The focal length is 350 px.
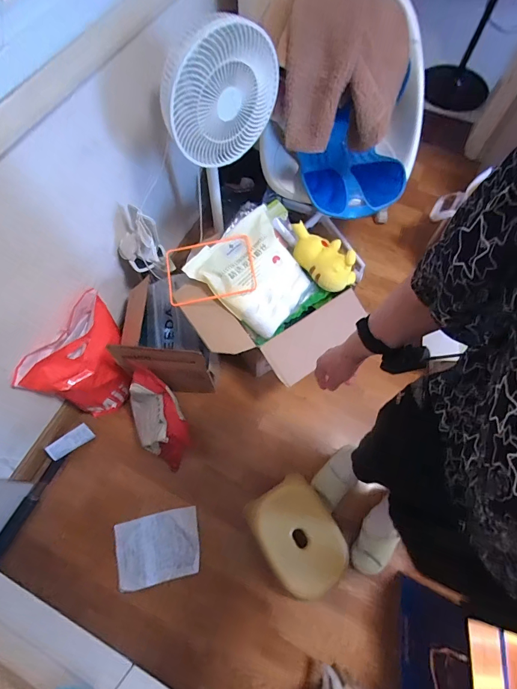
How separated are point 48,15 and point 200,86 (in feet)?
2.261

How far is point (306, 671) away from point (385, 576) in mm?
329

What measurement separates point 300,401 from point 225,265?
0.555 metres

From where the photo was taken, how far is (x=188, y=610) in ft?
3.316

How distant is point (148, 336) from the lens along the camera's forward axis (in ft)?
3.620

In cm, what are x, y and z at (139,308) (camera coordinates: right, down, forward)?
(-36.1, -11.1, 106.1)

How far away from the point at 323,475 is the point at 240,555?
35.4 centimetres

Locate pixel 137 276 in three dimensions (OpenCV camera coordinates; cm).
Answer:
(-39.5, -22.4, 114.3)

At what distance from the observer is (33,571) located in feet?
3.316

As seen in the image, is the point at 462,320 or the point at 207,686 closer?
the point at 462,320

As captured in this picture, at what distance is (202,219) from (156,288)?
324mm

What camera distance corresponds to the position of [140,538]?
1084mm

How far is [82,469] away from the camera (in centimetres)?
115.3

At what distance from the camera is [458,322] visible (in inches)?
11.52

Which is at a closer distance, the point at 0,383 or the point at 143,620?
the point at 0,383

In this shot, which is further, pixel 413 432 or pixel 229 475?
pixel 229 475

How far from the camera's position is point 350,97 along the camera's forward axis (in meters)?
0.898

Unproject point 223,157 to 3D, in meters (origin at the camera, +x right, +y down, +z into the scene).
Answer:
(-0.090, -0.486, 0.904)

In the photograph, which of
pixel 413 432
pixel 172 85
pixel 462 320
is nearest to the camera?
pixel 462 320

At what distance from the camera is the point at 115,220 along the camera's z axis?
3.331 ft

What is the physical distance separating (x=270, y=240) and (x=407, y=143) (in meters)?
0.486

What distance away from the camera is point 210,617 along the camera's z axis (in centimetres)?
100.8

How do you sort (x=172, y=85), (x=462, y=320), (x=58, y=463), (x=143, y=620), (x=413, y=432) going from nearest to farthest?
(x=462, y=320)
(x=172, y=85)
(x=413, y=432)
(x=143, y=620)
(x=58, y=463)
